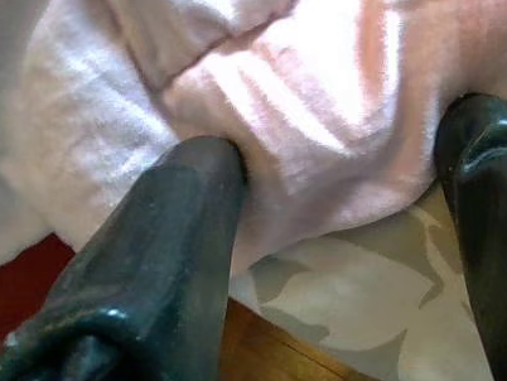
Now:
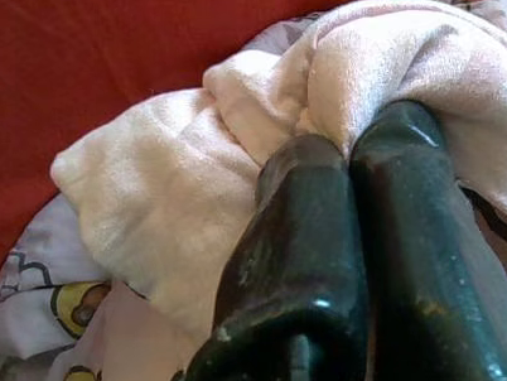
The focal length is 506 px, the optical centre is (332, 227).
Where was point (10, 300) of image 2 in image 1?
out of view
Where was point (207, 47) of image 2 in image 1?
out of view
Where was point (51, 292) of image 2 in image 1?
out of view
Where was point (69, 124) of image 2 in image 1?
out of view
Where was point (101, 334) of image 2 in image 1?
out of view
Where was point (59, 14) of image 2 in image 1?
out of view
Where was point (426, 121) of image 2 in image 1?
on the gripper
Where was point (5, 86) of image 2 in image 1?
out of view
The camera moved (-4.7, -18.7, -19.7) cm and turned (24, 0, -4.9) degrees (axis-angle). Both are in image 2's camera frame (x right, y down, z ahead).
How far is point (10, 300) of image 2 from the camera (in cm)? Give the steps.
In image 1: out of view, so can't triangulate
Depth ≈ 34.9 cm
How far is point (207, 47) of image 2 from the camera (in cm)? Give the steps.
In image 1: out of view, so can't triangulate
Depth ≈ 43.2 cm
